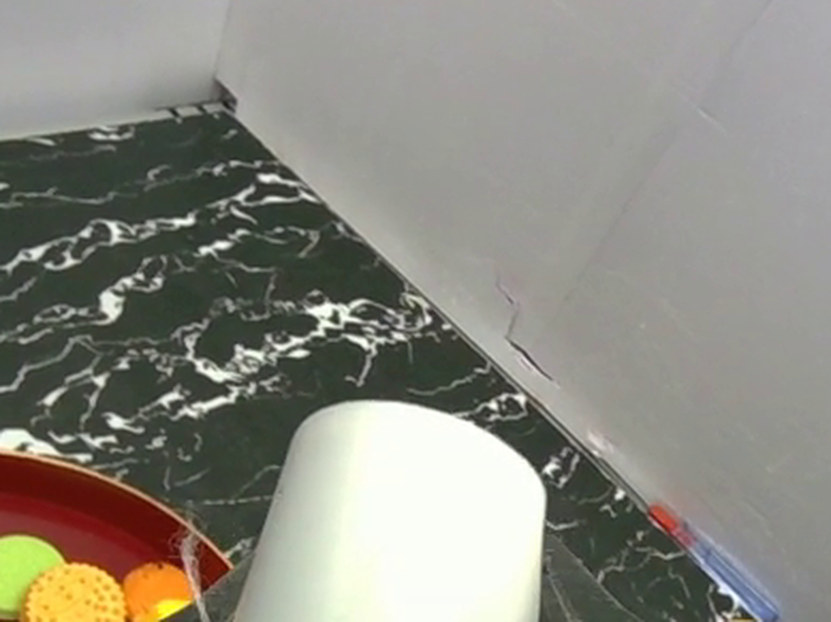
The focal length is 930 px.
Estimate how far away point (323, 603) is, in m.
0.097
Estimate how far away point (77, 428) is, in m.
0.532
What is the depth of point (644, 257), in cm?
65.8
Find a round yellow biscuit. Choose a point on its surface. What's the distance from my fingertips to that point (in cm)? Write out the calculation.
Where the fingertips would meet: pixel (409, 553), depth ≈ 14.9 cm
Round yellow biscuit: pixel (69, 620), depth ≈ 43.4 cm
Ahead = object depth - fingertip depth = 43.4 - 14.9 = 28.5 cm
Right of the fingertips ≈ -17.5 cm
Down from the fingertips ≈ 6.6 cm
Straight-line distance = sqrt(ahead^2 + right^2 + down^2) = sqrt(28.5^2 + (-17.5)^2 + 6.6^2) = 34.1 cm
